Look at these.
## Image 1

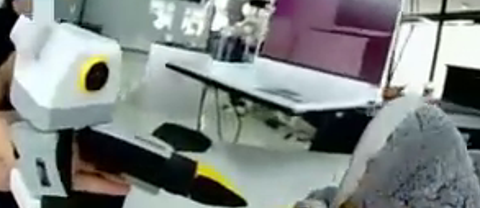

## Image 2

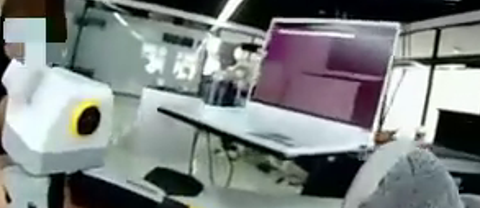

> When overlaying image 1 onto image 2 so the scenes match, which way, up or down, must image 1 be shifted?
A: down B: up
A
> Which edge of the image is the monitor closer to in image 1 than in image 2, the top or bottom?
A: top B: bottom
A
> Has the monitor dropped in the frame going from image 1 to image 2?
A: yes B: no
A
